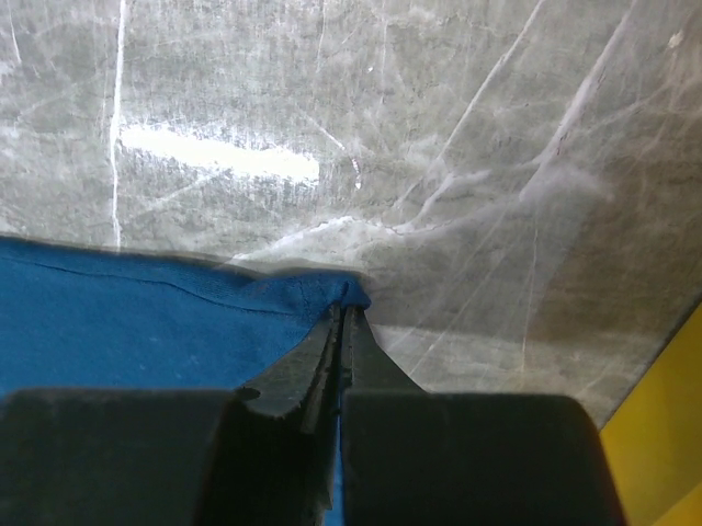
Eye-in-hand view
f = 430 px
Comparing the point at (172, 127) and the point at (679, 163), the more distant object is the point at (172, 127).
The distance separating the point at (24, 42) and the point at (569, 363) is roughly 19.5 centimetres.
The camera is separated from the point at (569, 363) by 14.6 centimetres.
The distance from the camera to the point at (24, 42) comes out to 12.2 centimetres.
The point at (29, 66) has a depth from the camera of 12.6 centimetres.
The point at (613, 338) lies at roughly 13.7 centimetres from the camera.
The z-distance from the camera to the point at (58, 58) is 12.3 centimetres.
